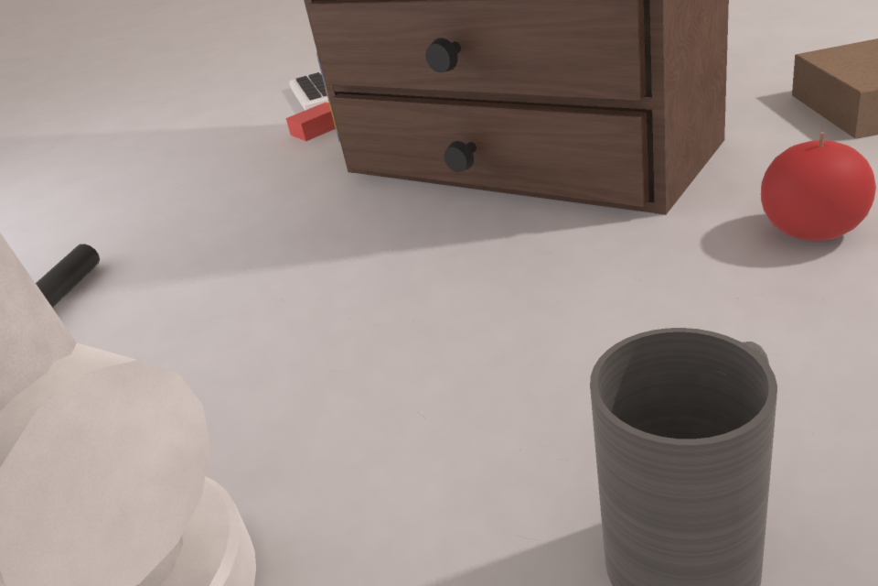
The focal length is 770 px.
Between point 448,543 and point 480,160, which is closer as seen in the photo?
point 448,543

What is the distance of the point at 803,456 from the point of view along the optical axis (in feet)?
1.32

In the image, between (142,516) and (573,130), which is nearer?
(142,516)

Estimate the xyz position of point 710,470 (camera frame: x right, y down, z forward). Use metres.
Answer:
(0.099, 0.065, 0.281)

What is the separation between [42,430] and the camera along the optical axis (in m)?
0.28

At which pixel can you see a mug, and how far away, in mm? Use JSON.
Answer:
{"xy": [683, 483], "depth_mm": 286}

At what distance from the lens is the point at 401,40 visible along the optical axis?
2.221 feet

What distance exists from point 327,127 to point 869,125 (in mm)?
582

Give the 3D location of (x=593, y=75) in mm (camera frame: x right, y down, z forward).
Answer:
(119, -167, 591)

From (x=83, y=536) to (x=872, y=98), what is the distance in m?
0.69

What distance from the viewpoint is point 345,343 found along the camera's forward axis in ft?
1.84

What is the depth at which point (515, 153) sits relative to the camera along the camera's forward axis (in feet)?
2.21

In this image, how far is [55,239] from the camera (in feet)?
2.66

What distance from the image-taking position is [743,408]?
0.33 m

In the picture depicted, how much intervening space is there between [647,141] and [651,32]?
0.292 ft

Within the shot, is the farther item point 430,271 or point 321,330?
point 430,271

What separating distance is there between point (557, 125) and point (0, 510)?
492mm

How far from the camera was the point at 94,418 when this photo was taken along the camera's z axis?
0.972ft
